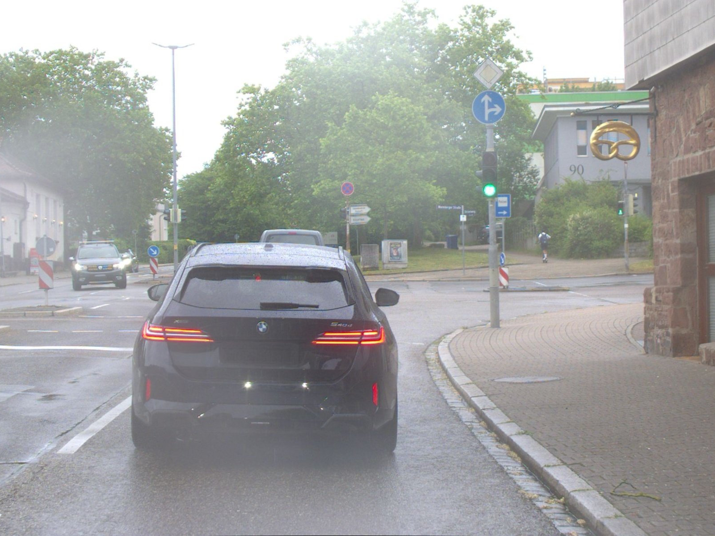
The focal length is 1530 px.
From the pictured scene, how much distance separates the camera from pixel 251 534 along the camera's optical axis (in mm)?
8051

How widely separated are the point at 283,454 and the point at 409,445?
2.69ft

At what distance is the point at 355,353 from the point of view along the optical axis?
9.93 meters

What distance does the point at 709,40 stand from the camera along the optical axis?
52.4 ft

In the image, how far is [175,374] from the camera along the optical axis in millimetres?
9938

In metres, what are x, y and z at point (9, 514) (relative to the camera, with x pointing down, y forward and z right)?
(1.39, 8.68, -1.98)

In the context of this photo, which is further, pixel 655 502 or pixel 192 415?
pixel 192 415

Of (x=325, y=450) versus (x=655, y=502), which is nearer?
(x=655, y=502)

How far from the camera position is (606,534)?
8.16 metres

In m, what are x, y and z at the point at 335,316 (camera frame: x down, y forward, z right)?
(0.31, 9.94, -0.14)

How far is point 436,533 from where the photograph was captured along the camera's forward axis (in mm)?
8149

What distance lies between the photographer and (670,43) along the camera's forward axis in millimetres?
17402

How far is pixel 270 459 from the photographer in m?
9.91

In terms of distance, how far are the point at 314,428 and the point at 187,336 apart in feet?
3.33

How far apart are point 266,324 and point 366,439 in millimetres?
982

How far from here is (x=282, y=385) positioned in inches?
390

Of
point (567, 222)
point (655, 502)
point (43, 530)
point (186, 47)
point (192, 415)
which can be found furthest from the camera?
point (567, 222)

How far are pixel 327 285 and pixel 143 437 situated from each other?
1.56 m

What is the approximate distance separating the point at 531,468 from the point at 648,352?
30.0 feet

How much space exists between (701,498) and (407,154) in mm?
68134

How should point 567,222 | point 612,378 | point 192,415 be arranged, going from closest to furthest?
point 192,415
point 612,378
point 567,222

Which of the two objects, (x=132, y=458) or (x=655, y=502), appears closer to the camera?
(x=655, y=502)

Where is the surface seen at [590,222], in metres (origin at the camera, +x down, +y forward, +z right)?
(-2.24, 75.32, 11.45)
